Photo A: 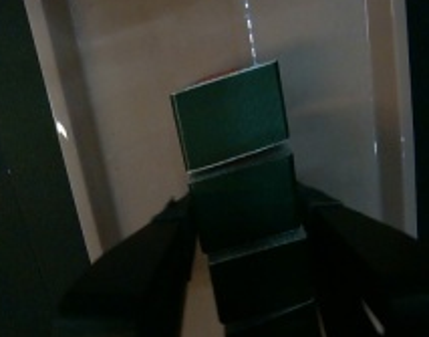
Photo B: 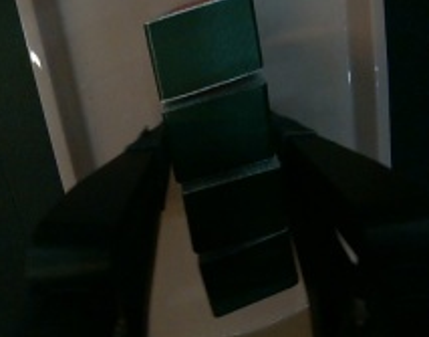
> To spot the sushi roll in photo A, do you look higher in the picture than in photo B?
no
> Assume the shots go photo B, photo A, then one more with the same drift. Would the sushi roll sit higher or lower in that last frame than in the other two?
lower
